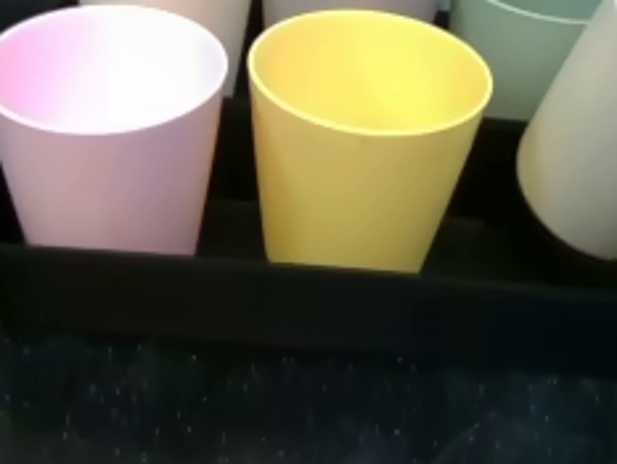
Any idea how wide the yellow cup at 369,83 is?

6.5 centimeters

